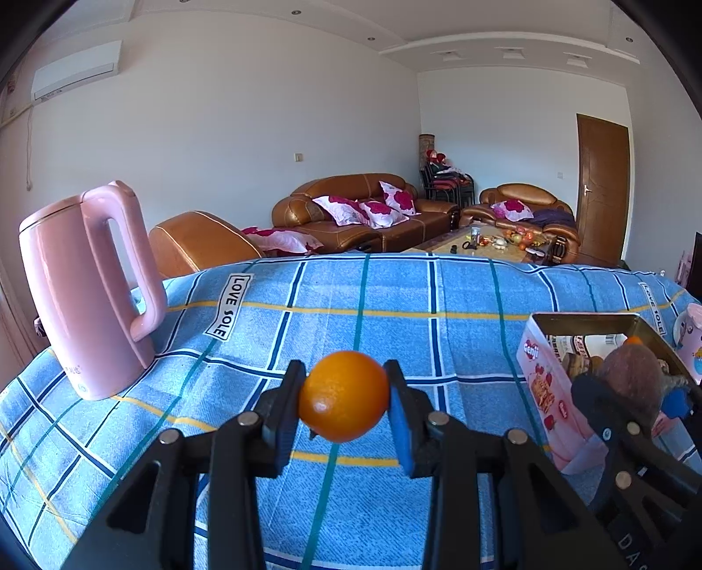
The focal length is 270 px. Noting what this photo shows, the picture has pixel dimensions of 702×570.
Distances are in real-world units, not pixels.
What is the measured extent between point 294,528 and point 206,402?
0.424ft

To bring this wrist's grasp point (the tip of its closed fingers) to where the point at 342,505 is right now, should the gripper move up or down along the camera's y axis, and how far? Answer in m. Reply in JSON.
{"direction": "down", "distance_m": 0.089}

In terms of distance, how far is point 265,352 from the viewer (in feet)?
0.847

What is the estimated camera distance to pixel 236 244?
963mm

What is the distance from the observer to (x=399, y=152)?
338.2 centimetres

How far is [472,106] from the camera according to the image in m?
2.948

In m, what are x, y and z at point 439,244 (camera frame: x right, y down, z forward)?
(0.623, -0.361, 1.630)

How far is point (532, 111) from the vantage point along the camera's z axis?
93.27 inches

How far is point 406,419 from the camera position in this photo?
8.0cm

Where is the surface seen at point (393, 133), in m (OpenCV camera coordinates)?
(0.714, -2.348, 3.219)

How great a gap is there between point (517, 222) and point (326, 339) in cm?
314.5

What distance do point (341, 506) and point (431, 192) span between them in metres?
3.960

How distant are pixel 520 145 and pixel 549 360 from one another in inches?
165.07

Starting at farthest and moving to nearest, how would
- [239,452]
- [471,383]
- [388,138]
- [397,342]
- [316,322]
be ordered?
[388,138] > [316,322] > [397,342] > [471,383] > [239,452]

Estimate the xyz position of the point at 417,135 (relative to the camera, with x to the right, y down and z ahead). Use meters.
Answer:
(1.179, -2.622, 3.594)

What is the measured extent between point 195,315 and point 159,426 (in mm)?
163

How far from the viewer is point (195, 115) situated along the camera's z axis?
153.3cm

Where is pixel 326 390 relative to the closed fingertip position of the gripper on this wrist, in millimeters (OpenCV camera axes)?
(-6, -2, -37)

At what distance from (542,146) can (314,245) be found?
3644 mm

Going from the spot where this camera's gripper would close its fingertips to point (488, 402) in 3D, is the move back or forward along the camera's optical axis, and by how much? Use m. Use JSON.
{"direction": "forward", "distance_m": 0.055}

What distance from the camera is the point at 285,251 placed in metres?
1.310

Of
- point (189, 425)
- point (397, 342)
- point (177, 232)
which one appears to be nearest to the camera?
point (189, 425)

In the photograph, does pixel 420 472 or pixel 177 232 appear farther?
pixel 177 232

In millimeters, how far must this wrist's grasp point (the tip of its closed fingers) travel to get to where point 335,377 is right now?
35

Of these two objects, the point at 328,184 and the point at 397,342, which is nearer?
the point at 397,342

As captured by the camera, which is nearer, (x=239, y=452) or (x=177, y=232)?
(x=239, y=452)

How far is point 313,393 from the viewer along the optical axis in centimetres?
9.5
